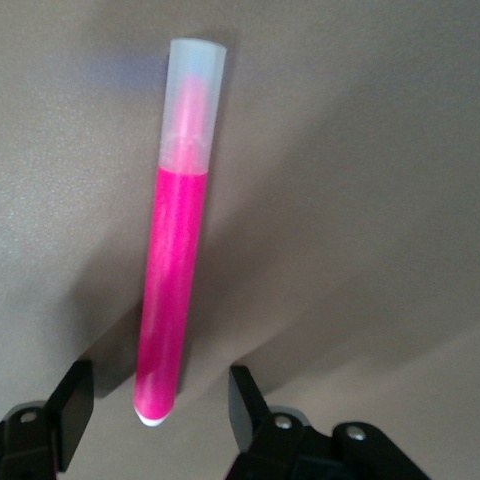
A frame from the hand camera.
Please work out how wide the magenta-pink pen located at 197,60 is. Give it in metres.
About 0.015 meters

